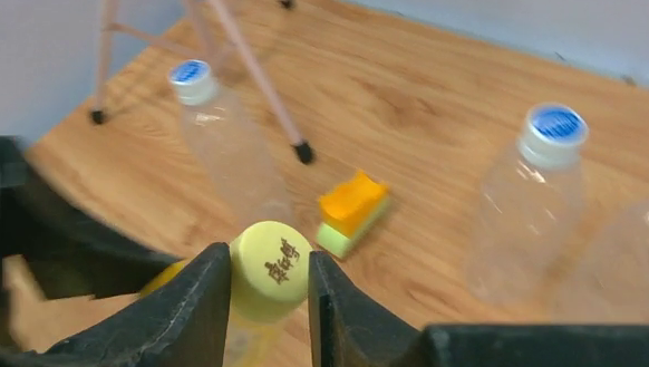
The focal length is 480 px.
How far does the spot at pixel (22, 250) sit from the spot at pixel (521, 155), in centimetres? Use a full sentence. The vector from the spot at pixel (521, 155) to the spot at pixel (22, 250) has a length of 27 cm.
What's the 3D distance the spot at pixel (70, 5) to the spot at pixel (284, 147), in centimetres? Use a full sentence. A straight line from the spot at pixel (70, 5) to the spot at pixel (284, 147) would be 39 cm long.
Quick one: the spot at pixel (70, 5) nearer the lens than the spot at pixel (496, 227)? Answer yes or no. No
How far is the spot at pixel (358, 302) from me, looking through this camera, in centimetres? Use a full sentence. In camera coordinates, the spot at pixel (358, 302) has a depth of 10 cm.
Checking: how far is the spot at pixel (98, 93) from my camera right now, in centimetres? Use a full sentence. The estimated depth of the spot at pixel (98, 93) from the camera is 62 cm.
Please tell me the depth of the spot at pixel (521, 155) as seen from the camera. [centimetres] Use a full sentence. In camera coordinates, the spot at pixel (521, 155) has a depth of 30 cm.
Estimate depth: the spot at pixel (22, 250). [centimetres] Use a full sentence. The distance between the lens and the spot at pixel (22, 250) is 17 cm.
